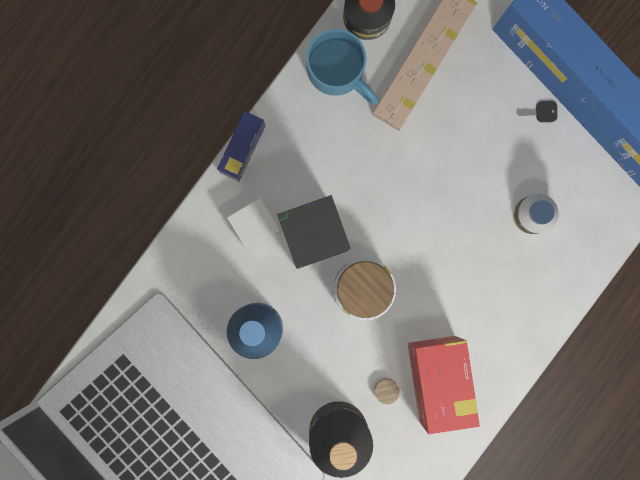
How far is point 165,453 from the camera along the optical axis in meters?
2.055

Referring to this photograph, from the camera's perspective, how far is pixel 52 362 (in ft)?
9.225

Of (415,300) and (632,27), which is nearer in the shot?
(415,300)

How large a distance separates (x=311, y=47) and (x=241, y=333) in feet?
1.263

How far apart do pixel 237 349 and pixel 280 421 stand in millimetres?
184

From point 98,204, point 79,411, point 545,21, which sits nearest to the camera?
point 545,21

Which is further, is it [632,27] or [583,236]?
[632,27]

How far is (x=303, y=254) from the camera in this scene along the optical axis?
74.01 inches

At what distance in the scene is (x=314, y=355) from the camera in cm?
207.2

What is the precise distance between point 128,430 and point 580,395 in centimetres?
104.0

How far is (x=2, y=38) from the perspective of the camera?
2.825 metres

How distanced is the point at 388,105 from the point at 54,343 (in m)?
1.012

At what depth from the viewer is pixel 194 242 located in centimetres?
207.4

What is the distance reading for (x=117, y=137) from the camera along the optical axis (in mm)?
2822

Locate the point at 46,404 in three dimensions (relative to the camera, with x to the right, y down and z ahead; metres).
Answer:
(-0.353, 0.212, 2.056)

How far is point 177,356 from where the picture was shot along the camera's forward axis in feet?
6.753

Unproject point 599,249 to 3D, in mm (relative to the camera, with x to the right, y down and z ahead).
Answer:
(364, 12, 2077)
